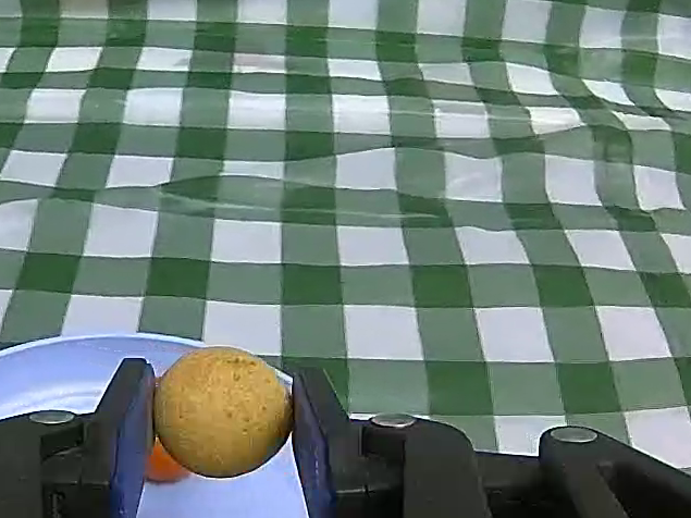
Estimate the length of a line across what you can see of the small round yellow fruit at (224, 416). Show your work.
Actual span ≈ 2.3 cm
Edges: (224, 347), (224, 478)
Span in pixels = 478 - 347 = 131 px
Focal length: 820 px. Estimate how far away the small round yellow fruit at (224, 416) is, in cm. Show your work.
Depth = focal length · actual span / span in pixels = 820 · 2.3 / 131 = 14.4 cm
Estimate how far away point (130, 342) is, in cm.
31.2
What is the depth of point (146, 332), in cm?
34.7
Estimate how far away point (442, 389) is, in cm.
32.5
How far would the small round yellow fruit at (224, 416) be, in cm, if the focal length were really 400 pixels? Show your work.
Depth = focal length · actual span / span in pixels = 400 · 2.3 / 131 = 7.0 cm
